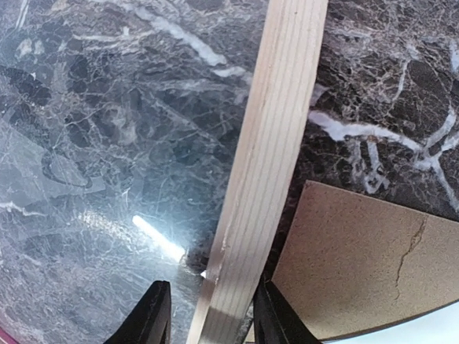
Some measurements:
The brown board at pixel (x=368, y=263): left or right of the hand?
I'm going with right.
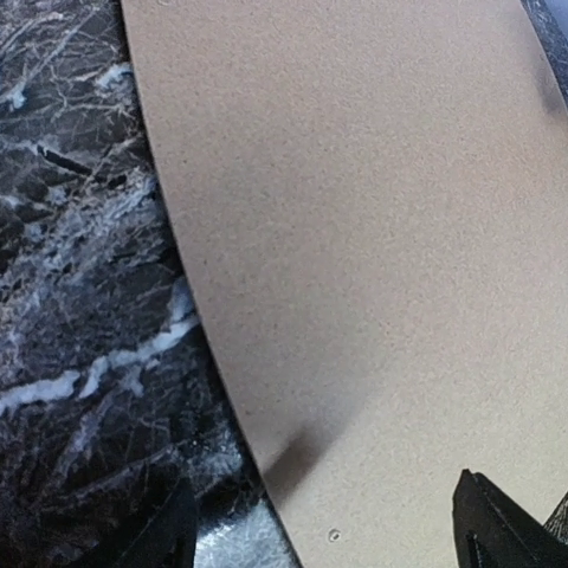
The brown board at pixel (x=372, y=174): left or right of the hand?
I'm going with right.
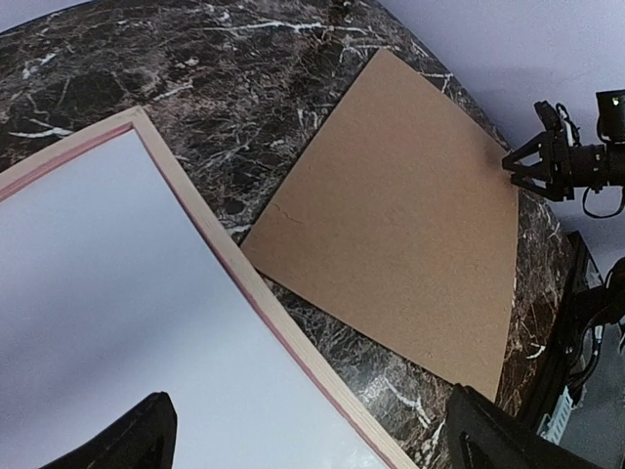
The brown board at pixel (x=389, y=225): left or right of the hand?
I'm going with right.
